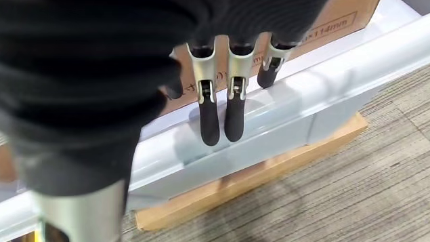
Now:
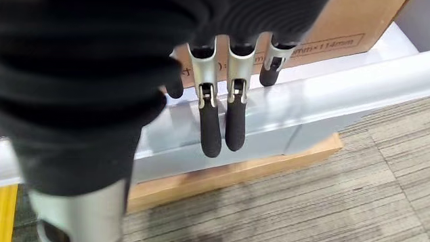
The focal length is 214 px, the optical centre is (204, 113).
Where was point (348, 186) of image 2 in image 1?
[384, 163]
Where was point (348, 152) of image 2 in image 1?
[377, 129]
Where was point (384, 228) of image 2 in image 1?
out of view
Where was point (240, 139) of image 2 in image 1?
moved
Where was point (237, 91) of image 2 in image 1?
moved
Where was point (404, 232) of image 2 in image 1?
out of view
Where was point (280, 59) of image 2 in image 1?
on the gripper
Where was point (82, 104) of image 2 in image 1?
on the gripper
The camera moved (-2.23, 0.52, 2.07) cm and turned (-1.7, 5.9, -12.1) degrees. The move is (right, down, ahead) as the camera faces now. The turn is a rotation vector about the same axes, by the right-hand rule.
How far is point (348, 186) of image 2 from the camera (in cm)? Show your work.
Match in image 1: (384, 163)
Lens distortion: small
With the camera's turn undone = (384, 163) rotated by (1.7, -5.9, 12.1) degrees = (336, 184)
Parallax in x = 336 - 348 = -12 px
Pixels from centre = 336 - 204 = 132 px
Depth = (focal length × move right - pixels from centre × move ahead) / parallax = (214 × (-2.23) - 132 × 2.07) / (-12) = (-477.22 - 273.24) / (-12) = -750.46 / (-12) = 62.5 cm
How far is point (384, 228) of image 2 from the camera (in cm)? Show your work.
Match in image 1: out of view, so can't triangulate
Estimated depth ≈ 57.0 cm
